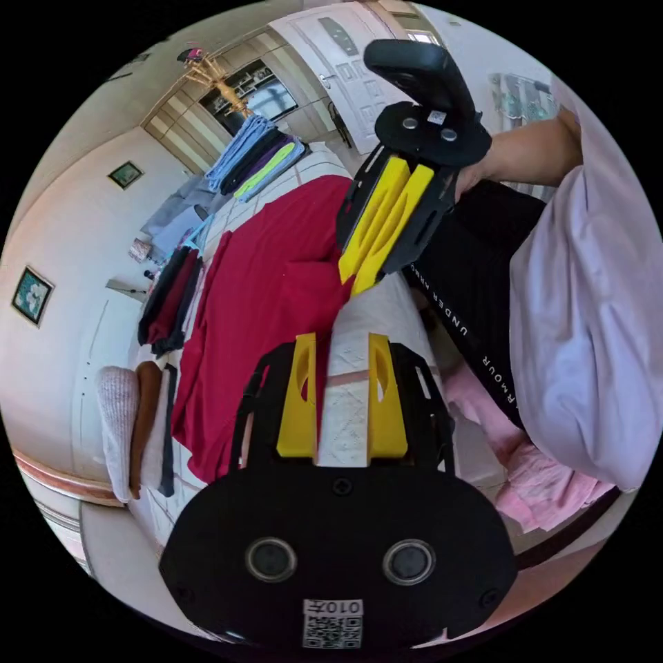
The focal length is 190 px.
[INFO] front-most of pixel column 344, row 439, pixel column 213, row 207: Pixel column 344, row 439
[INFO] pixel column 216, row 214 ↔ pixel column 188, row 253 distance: 66.1 centimeters
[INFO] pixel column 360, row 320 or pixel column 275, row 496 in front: Pixel column 275, row 496
